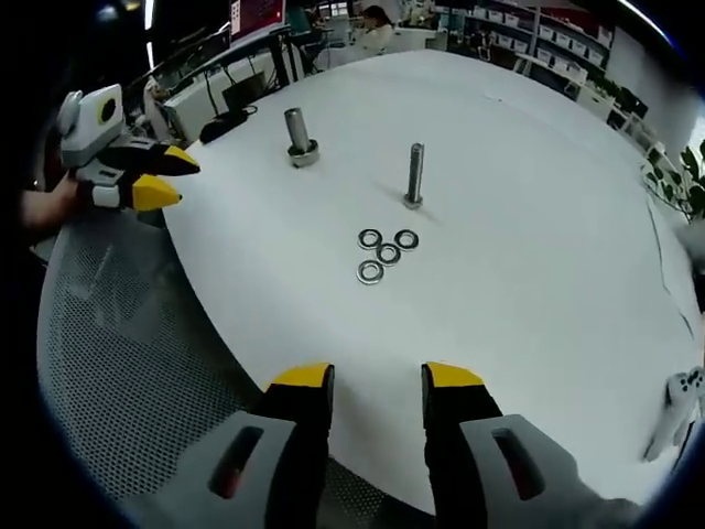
1. How far off is the thin threaded stud @ (414, 176) from whoever took this picture?
17.2 cm.
2. Tell me the distance from the viewpoint to the spot at (323, 273).
17.3 cm.
3. Find the distance between the thicker bolt @ (297, 139) and the camera.
21.6 cm.
4. Need the closer of the spot at (261, 384) and the spot at (187, 217) to the camera.
The spot at (261, 384).
5. What distance is the spot at (301, 332) from the camera at?
15.1 cm.
6. Depth to the spot at (553, 357), please.
12.3 cm.
7. How far apart are the thicker bolt @ (297, 139) and the spot at (535, 319) in real space, point to point?
27.9 cm.
8. Guess how far the spot at (393, 88) is from the lens.
36.7 cm.
